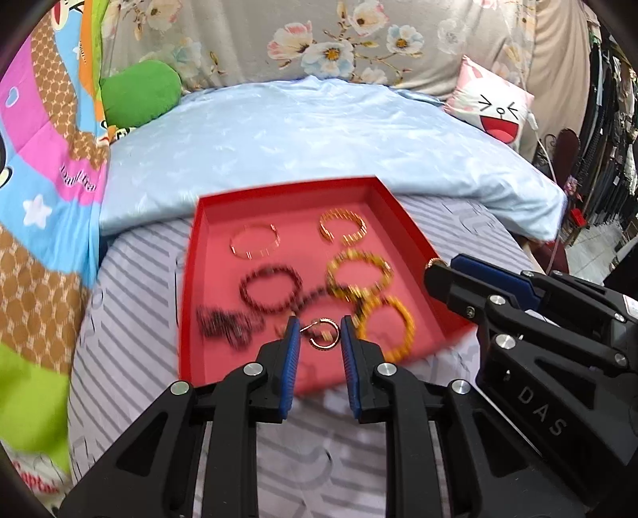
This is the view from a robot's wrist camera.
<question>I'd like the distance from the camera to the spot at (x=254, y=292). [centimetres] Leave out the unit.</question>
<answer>24.7</answer>
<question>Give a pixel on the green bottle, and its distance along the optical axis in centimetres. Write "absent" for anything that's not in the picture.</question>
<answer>absent</answer>
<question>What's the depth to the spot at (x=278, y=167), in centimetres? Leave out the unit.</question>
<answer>35.5</answer>
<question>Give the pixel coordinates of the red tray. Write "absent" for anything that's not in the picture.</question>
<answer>(x=190, y=287)</answer>
